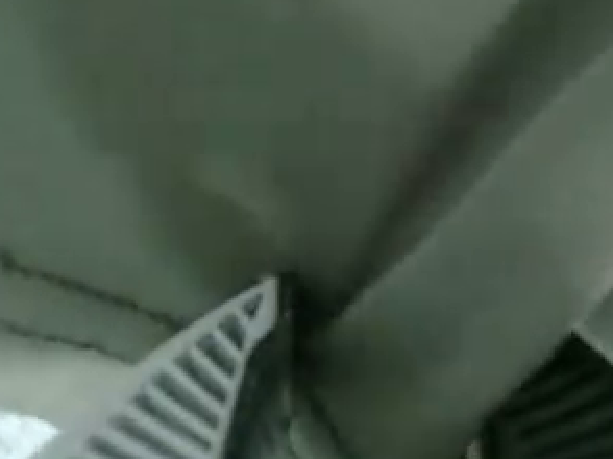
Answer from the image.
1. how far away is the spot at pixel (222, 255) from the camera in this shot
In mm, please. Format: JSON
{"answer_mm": 126}
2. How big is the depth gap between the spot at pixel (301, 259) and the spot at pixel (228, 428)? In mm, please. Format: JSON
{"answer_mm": 23}
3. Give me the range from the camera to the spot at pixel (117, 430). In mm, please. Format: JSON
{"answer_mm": 100}
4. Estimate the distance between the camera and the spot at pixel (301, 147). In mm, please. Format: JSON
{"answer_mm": 121}
